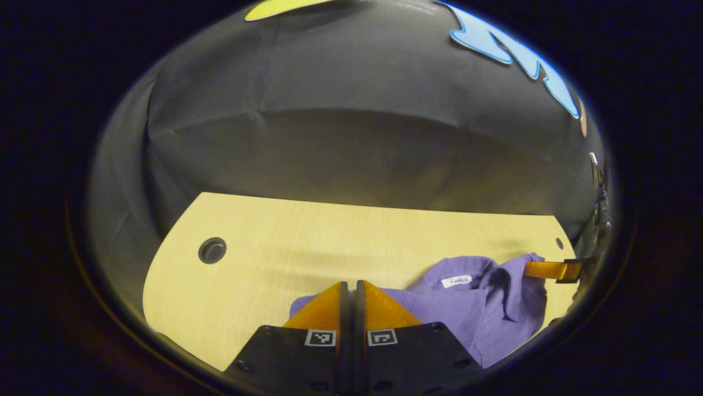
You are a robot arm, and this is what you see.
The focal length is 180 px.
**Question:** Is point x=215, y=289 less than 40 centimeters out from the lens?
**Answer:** yes

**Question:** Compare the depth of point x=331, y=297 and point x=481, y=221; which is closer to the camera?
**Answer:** point x=331, y=297

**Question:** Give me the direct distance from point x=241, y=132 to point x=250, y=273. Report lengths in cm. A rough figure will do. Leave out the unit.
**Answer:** 28

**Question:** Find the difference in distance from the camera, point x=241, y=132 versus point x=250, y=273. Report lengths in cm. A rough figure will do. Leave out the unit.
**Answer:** 7

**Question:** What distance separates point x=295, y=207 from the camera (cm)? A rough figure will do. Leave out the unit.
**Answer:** 30

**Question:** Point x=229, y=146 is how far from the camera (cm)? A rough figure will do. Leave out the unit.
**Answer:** 28

